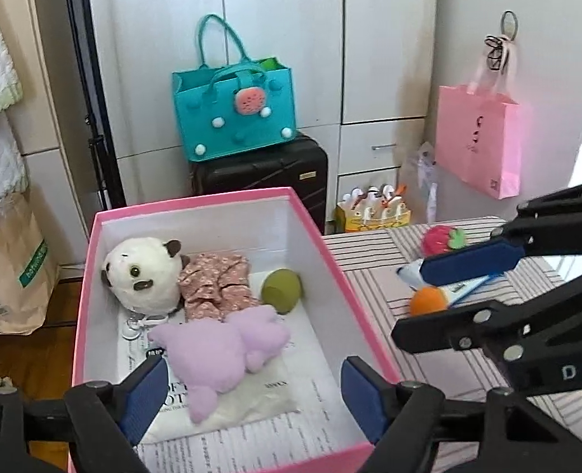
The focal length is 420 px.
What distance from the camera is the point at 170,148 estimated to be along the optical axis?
44.87 inches

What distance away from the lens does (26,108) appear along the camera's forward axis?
100.0cm

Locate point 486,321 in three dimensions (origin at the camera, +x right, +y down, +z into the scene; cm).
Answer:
(7.4, 3.0, 14.3)

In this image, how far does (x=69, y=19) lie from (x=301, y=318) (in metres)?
1.233

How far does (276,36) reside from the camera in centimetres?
106.6

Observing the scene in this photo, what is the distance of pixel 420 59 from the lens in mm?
1251

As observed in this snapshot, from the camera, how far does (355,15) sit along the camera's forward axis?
1.103 meters

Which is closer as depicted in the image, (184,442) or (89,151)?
(184,442)

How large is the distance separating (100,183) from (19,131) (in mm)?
359

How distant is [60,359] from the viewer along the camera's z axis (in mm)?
1112

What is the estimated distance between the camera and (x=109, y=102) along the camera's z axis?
1.000 m

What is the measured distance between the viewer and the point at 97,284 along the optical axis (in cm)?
34.0

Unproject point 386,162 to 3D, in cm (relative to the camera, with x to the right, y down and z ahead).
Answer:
(34.2, -26.4, 144.5)

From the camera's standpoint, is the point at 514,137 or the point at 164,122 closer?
the point at 514,137

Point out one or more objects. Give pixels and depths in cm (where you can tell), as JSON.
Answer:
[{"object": "orange ball", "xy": [427, 301]}, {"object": "pink box", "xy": [337, 280], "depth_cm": 32.9}, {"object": "white panda plush", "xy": [144, 274], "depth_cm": 36.0}, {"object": "pink paper bag", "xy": [483, 140], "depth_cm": 103.5}, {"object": "red strawberry toy", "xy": [444, 240], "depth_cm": 47.7}, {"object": "green ball", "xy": [281, 290], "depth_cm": 41.9}]

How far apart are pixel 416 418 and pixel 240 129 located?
0.979 metres

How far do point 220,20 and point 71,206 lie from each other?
29.56 inches

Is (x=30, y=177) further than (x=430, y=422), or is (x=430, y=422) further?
(x=30, y=177)
